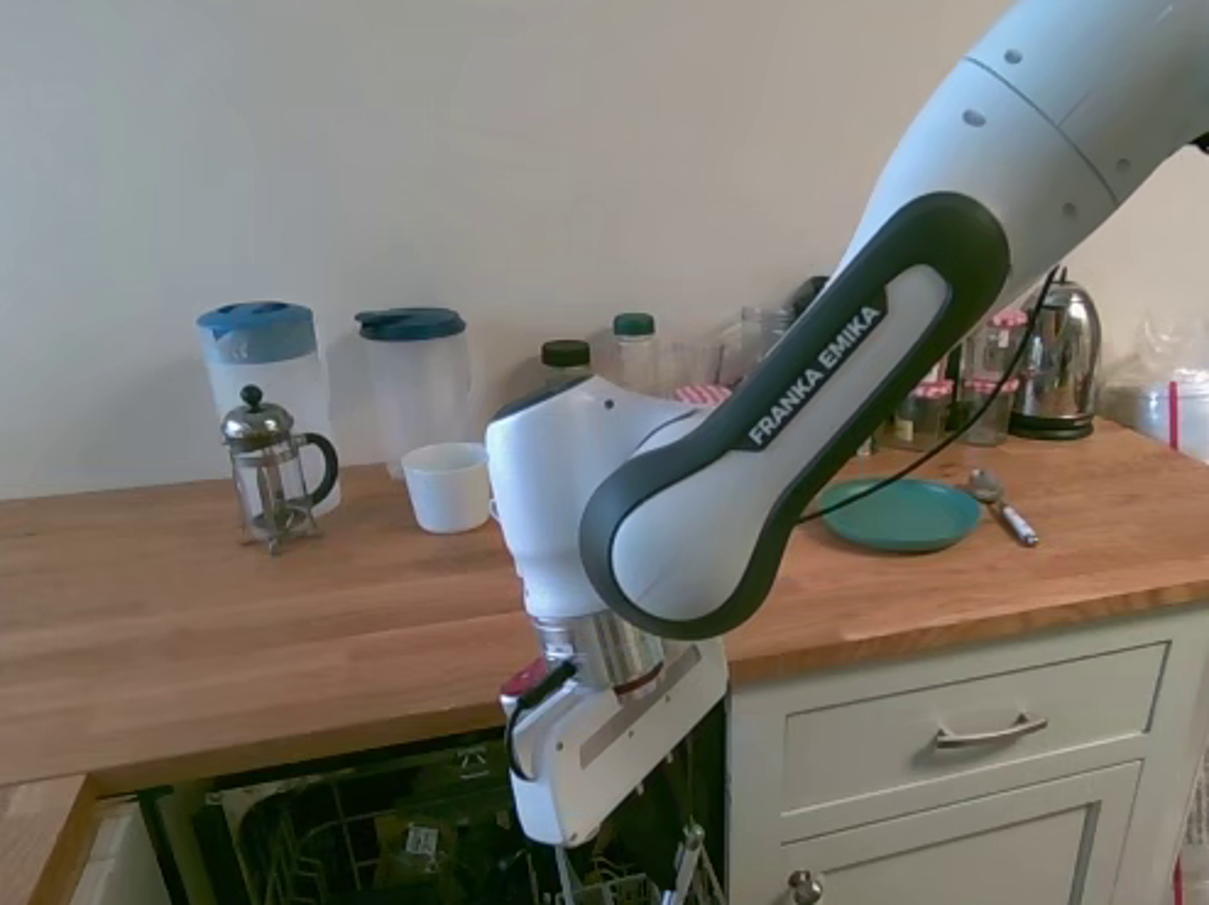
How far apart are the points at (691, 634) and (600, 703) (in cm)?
13.1
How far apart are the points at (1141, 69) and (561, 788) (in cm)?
46.9
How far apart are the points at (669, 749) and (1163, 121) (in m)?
0.466
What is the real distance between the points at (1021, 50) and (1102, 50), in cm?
3.5
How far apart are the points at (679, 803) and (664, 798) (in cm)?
1.3
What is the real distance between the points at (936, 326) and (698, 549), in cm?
15.0
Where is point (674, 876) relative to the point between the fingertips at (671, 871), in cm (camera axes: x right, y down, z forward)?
0.2, -0.2, -1.7
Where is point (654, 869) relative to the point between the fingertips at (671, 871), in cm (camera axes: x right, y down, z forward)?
-1.1, -0.7, -1.5
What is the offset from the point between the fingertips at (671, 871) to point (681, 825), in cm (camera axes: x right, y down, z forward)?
0.7, -3.5, -0.8
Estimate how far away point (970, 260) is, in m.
0.441
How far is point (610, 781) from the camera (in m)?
0.606
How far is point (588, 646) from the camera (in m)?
0.590
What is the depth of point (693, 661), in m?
0.691
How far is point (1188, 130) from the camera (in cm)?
46.5
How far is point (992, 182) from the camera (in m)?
0.452
